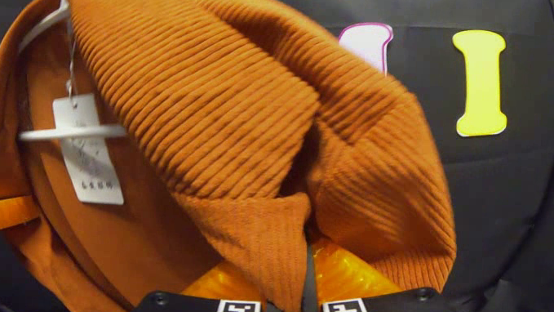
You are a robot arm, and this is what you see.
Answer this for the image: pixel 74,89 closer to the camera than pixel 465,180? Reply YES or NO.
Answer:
YES
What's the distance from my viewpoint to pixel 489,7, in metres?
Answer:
Its depth is about 0.38 metres.
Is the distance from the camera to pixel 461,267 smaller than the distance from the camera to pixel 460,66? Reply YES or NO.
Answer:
NO
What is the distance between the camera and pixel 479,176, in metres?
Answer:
The depth is 0.51 metres.
